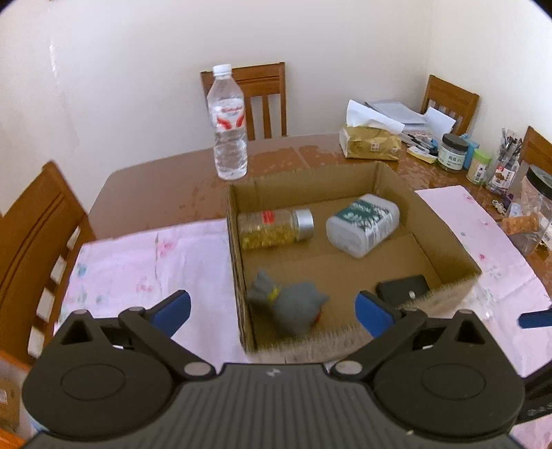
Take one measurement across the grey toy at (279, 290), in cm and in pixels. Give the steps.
Physical size ≈ 7.3 cm
Opposite edges: (257, 273), (316, 321)
Apparent size = √((316 − 257)² + (321 − 273)²) = 76 px
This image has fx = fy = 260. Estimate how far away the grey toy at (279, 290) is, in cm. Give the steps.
Depth = focal length × physical size / apparent size = 260 × 7.3 / 76 = 25.0 cm
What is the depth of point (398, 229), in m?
0.347
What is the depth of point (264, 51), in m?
0.998
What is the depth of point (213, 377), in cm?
5.8
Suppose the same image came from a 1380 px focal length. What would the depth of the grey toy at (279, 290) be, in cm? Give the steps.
Depth = focal length × physical size / apparent size = 1380 × 7.3 / 76 = 132.6 cm
